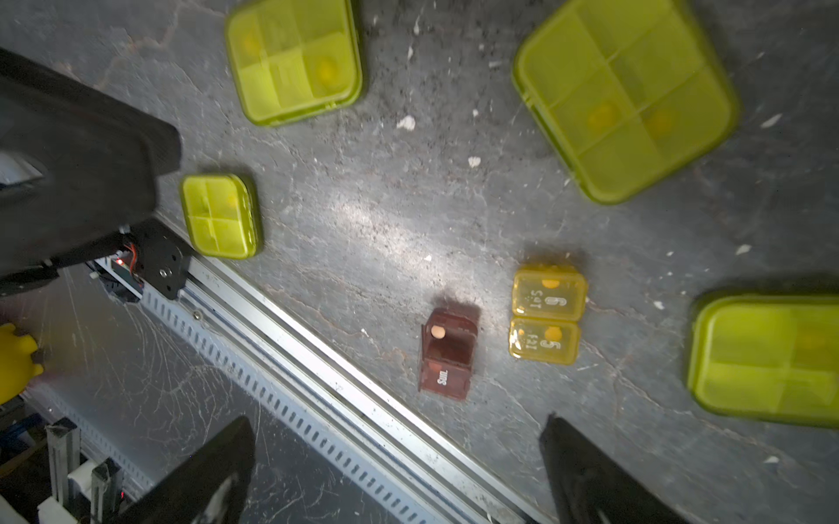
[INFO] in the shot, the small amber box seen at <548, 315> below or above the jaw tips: above
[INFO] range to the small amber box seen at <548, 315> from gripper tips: 12.8 cm
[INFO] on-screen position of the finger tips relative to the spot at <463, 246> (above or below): below
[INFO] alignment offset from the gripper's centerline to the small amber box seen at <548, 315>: right: 8.9 cm and down: 2.2 cm
